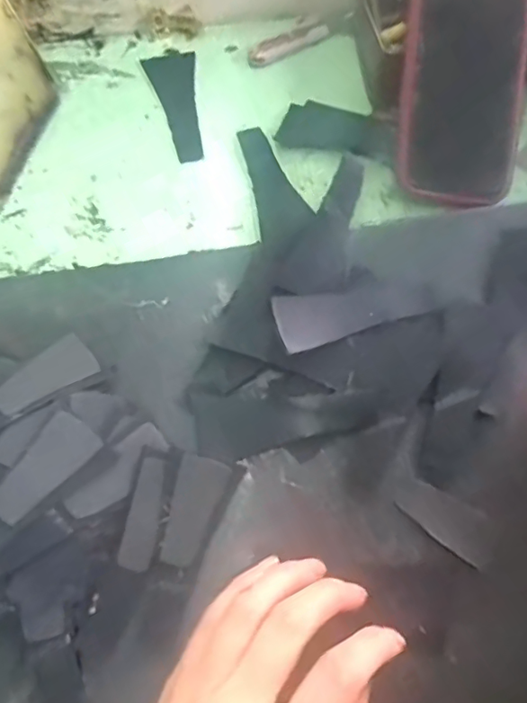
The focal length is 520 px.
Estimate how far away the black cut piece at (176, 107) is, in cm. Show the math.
Edges: (166, 54), (196, 161)
Physical span ~ 8.6 cm
Span in pixels = sqrt((196 - 166)**2 + (161 - 54)**2) = 111 px
Distance from the camera = focal length * physical span / span in pixels = 520 * 8.6 / 111 = 40.3 cm
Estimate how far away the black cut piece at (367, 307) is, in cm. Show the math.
Edges: (278, 332), (465, 298)
Physical span ~ 11.3 cm
Span in pixels = sqrt((465 - 278)**2 + (332 - 298)**2) = 190 px
Distance from the camera = focal length * physical span / span in pixels = 520 * 11.3 / 190 = 30.9 cm
